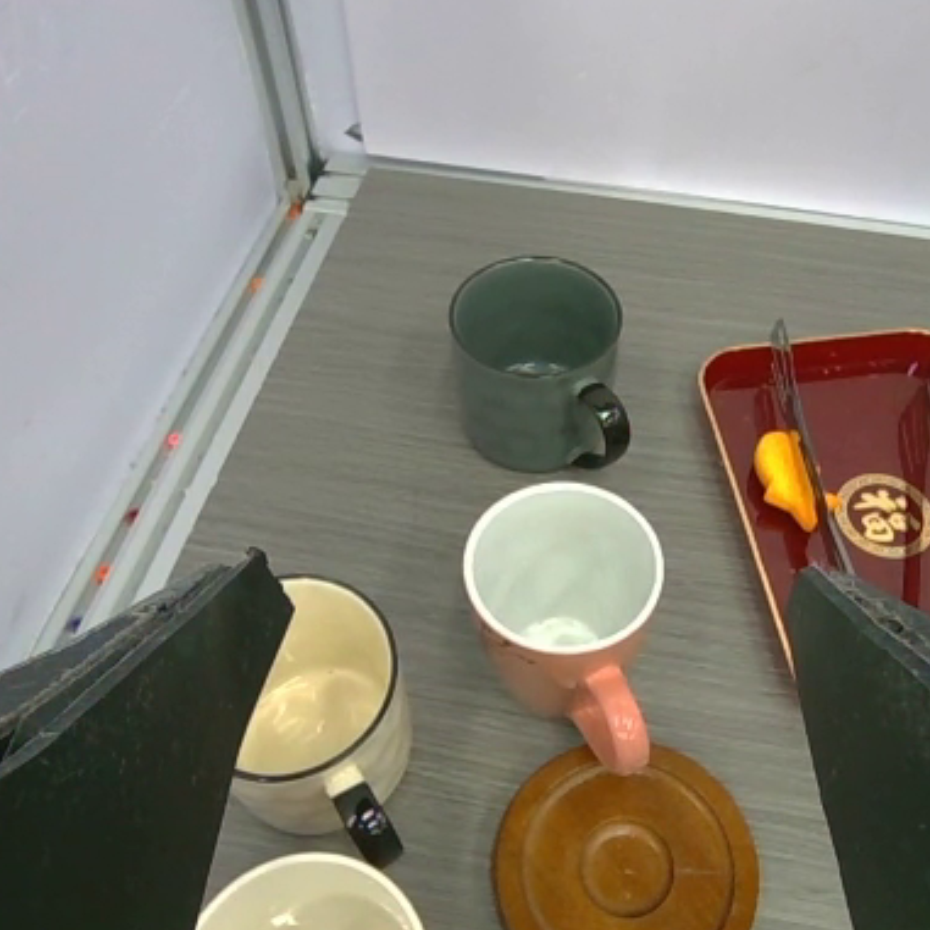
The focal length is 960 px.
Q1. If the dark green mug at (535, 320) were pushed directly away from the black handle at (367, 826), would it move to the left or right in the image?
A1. right

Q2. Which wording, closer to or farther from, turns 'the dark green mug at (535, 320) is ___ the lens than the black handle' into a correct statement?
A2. farther from

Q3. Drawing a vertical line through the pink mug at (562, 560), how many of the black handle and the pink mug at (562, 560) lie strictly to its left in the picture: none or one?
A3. one

